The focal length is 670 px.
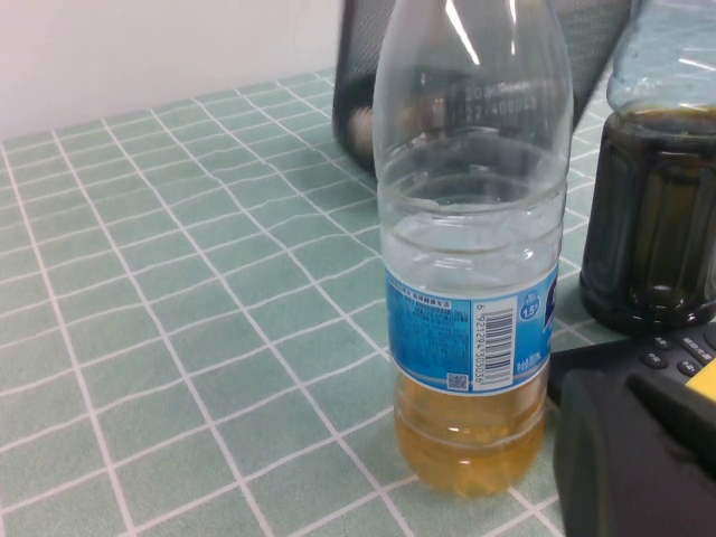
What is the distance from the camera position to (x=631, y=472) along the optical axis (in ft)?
0.251

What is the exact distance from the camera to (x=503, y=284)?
0.217m

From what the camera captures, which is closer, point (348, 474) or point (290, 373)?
point (348, 474)

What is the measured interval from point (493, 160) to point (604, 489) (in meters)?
0.142

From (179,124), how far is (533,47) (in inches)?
19.87

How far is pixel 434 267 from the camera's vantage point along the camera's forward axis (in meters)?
0.218

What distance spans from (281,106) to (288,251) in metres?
0.281

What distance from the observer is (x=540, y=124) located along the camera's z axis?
202mm

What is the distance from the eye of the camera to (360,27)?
0.404 m

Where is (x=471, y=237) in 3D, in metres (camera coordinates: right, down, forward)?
(0.037, -0.012, 0.211)

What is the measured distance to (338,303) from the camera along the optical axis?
0.384 metres

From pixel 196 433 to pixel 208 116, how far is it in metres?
0.425

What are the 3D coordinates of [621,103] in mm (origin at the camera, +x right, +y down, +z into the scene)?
(124, -81, 315)

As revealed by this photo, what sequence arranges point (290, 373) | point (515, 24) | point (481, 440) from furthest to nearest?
point (290, 373) → point (481, 440) → point (515, 24)

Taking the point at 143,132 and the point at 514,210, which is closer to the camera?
the point at 514,210

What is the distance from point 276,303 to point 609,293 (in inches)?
7.08

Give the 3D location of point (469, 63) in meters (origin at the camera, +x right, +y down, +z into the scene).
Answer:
(0.033, -0.062, 0.195)

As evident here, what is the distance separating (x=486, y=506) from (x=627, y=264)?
0.146m

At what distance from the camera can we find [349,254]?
42.8cm

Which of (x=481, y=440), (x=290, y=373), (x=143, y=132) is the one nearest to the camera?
(x=481, y=440)

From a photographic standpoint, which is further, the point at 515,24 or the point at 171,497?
the point at 171,497

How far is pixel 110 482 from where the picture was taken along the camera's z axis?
288mm

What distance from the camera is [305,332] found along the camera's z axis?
1.193 ft
